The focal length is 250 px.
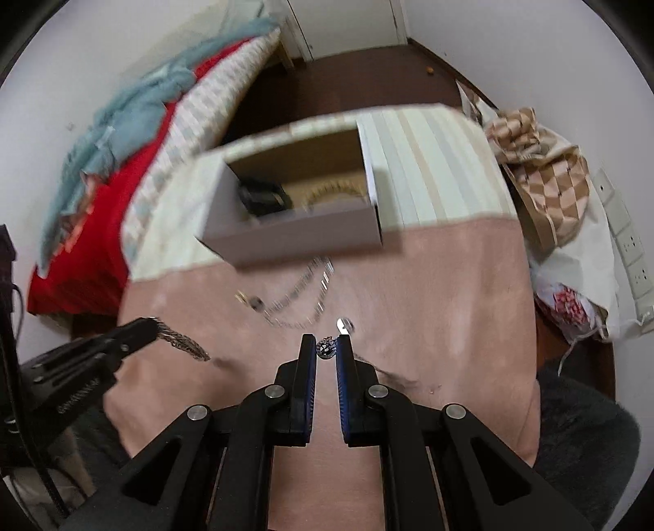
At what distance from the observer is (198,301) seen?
11.42 inches

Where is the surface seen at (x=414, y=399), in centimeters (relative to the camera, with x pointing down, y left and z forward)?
(10.4, -7.6, 18.7)

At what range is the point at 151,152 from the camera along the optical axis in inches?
18.76

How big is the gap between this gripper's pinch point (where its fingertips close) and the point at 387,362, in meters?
0.101

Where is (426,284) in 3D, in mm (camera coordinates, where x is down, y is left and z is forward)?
(7, -95, 223)

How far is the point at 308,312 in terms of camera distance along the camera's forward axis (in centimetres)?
24.5

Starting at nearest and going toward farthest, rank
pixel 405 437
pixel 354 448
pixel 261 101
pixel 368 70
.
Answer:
pixel 405 437, pixel 354 448, pixel 368 70, pixel 261 101

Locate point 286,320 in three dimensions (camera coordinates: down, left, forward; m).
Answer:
(0.043, 0.039, 0.248)

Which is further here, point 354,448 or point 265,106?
point 265,106

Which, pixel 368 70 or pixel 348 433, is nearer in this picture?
pixel 348 433

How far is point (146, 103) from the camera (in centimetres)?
50.5

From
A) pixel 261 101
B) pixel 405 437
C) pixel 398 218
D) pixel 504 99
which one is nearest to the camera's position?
pixel 405 437

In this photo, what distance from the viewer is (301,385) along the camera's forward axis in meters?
0.078

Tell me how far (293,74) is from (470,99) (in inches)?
61.68

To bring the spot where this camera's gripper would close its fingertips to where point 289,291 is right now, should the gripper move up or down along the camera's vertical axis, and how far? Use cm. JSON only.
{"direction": "up", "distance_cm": 2.2}

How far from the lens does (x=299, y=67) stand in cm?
156.3

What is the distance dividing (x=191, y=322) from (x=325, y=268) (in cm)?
18.1

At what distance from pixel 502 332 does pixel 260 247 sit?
25.3 cm

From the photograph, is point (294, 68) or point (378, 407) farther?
point (294, 68)

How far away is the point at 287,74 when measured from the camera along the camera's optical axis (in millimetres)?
1546

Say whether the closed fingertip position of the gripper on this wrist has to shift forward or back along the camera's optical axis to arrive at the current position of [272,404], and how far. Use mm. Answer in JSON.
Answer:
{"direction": "back", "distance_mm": 62}

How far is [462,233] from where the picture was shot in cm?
23.1

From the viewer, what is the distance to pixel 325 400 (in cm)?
20.7

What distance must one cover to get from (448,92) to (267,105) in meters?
1.120

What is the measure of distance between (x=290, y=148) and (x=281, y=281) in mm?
157

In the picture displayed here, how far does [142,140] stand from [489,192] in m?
0.806

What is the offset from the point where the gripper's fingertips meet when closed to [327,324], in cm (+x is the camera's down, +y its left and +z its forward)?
(0.8, -0.1, 10.6)
